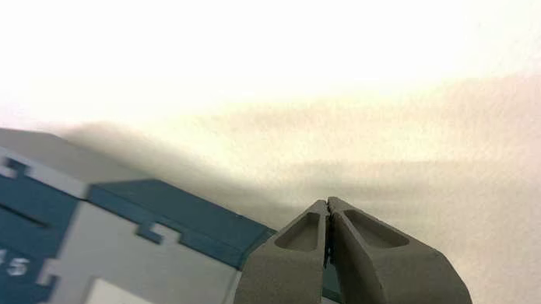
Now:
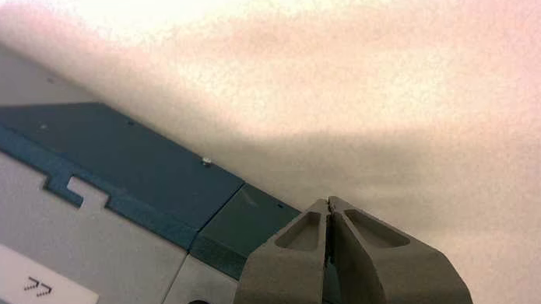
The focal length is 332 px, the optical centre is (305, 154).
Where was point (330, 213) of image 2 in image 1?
on the gripper
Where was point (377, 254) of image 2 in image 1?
on the gripper
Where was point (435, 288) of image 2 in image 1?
on the gripper
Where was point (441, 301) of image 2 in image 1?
on the gripper
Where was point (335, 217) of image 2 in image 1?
on the gripper
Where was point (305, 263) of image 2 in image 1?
on the gripper
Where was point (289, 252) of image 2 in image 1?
on the gripper
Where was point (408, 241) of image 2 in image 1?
on the gripper
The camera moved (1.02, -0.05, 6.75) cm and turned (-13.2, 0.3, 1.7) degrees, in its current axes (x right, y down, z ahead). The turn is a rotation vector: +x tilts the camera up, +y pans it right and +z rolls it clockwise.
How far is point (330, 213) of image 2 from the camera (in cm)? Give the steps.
Same point in image 1: it moves with the camera, so can't triangulate
Estimated depth ≈ 12.2 cm
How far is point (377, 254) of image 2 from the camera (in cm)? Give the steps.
Same point in image 1: it moves with the camera, so can't triangulate
Estimated depth ≈ 8.4 cm
